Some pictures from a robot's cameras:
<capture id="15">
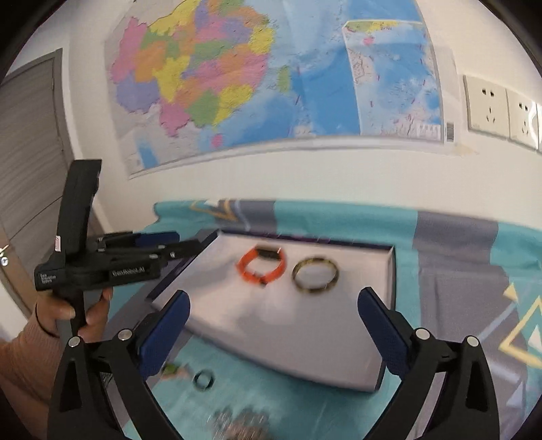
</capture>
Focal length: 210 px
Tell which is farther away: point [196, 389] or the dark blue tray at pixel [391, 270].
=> dark blue tray at pixel [391, 270]
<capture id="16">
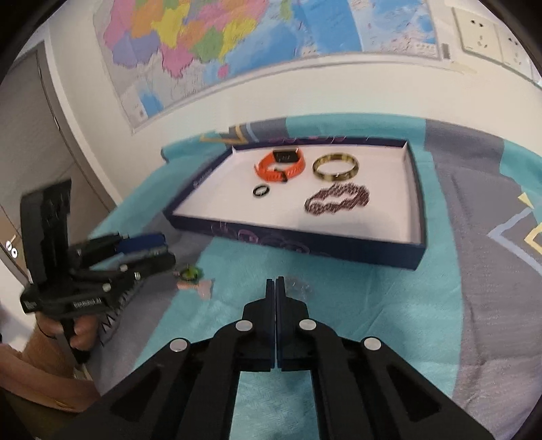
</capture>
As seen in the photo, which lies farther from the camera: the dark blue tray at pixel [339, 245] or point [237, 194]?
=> point [237, 194]
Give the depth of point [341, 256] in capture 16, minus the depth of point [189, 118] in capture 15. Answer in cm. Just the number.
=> -22.0
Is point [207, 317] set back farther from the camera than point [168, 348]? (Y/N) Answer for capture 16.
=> Y
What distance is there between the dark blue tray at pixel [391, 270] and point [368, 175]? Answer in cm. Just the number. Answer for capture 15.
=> 15.5
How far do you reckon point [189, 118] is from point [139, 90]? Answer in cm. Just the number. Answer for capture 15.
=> 24.3
